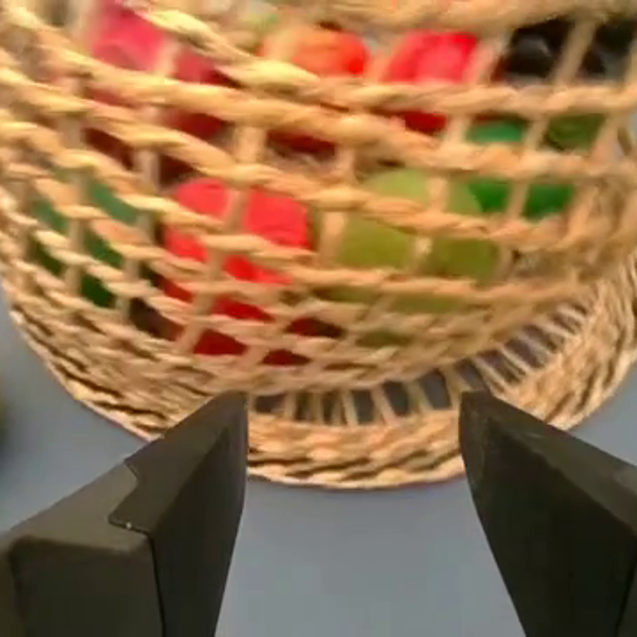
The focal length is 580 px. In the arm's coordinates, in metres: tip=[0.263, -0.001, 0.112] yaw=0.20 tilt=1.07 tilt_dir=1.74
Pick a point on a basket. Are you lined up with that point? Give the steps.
Basket: at (278, 223)
Where the gripper would land if lowered vertically: (308, 610)
Offset right in the picture ≈ -0.015 m
Offset up in the picture ≈ 0.071 m
Picture right, in the arm's axes = (cos(yaw), sin(yaw)) = (cos(0.20), sin(0.20)) = (0.980, 0.199)
Picture up, in the arm's axes = (-sin(yaw), cos(yaw)) = (-0.199, 0.980)
Move = offset right · picture right + offset up · picture up = -0.015 · (0.980, 0.199) + 0.071 · (-0.199, 0.980) = (-0.029, 0.067) m
Goal = tip + move = (0.263, -0.001) + (-0.029, 0.067) = (0.234, 0.066) m
Length of the move = √((-0.029)² + 0.067²) = 0.073 m
Lined up (within 0.02 m)? 0.073 ≥ 0.02, so no
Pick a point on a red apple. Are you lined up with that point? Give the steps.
Red apple: at (439, 52)
Where the gripper would land if lowered vertically: (308, 610)
Offset right in the picture ≈ 0.027 m
Offset up in the picture ≈ 0.100 m
Picture right, in the arm's axes = (cos(yaw), sin(yaw)) = (cos(0.20), sin(0.20)) = (0.980, 0.199)
Picture up, in the arm's axes = (-sin(yaw), cos(yaw)) = (-0.199, 0.980)
Move = offset right · picture right + offset up · picture up = 0.027 · (0.980, 0.199) + 0.100 · (-0.199, 0.980) = (0.007, 0.103) m
Goal = tip + move = (0.263, -0.001) + (0.007, 0.103) = (0.270, 0.102) m
Length of the move = √(0.007² + 0.103²) = 0.103 m
Lined up (within 0.02 m)? 0.103 ≥ 0.02, so no
